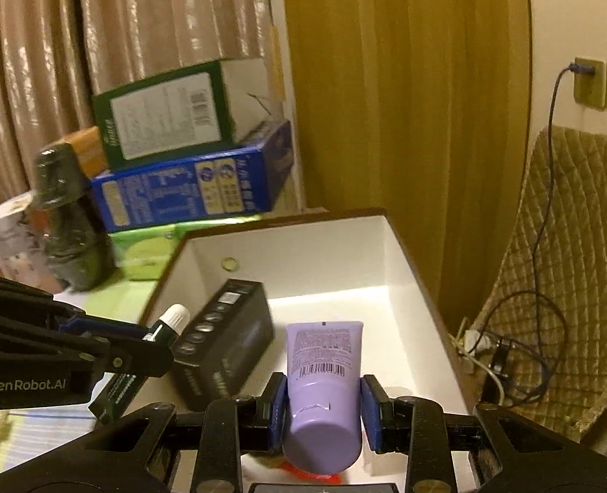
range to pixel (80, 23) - 45.4 inches
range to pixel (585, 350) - 18.0 inches
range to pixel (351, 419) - 4.2 inches
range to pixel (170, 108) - 17.4 inches
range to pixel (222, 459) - 2.5 inches
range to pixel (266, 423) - 3.6 inches
